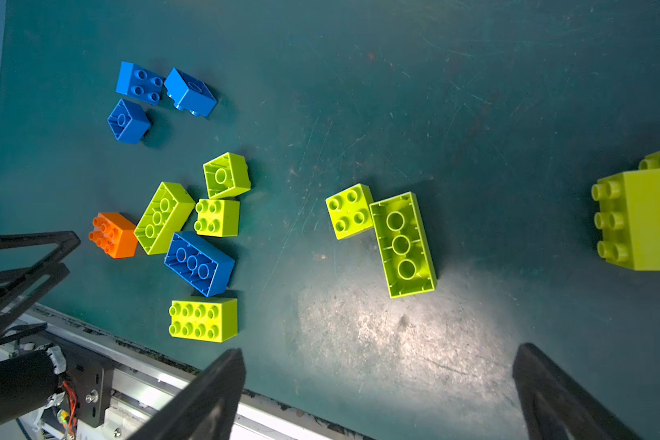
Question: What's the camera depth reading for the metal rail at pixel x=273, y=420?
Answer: 0.238 metres

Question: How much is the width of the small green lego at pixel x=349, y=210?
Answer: 0.031 metres

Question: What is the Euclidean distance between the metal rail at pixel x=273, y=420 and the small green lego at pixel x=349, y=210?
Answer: 0.187 metres

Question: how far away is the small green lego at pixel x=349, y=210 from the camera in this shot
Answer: 0.207 metres

